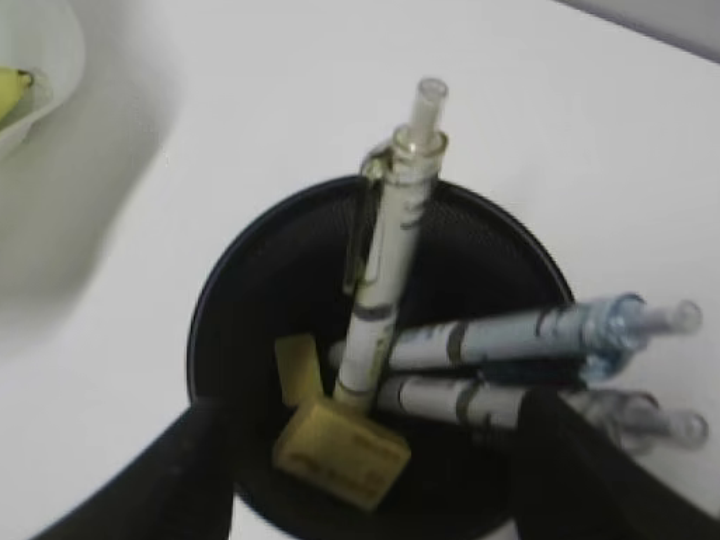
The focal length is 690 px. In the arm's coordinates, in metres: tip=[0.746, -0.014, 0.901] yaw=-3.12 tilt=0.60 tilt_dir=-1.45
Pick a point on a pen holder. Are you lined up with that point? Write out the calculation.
Pen holder: pixel (275, 282)
Where the gripper would land, going straight down: (385, 432)
Offset right in the picture ≈ -0.028 m
Offset up in the picture ≈ 0.039 m
Picture right, in the arm's axes = (cos(yaw), sin(yaw)) = (cos(-3.12), sin(-3.12)) = (-1.000, -0.022)
Picture up, in the arm's axes = (-sin(yaw), cos(yaw)) = (0.022, -1.000)
Move = offset right × picture right + offset up × picture up = -0.028 × (-1.000, -0.022) + 0.039 × (0.022, -1.000) = (0.029, -0.038) m
New position = tip + move = (0.746, -0.014) + (0.029, -0.038) = (0.775, -0.052) m
Distance to move = √(0.029² + (-0.038)²) = 0.048 m
Lined up (within 0.02 m)? 0.048 ≥ 0.02, so no
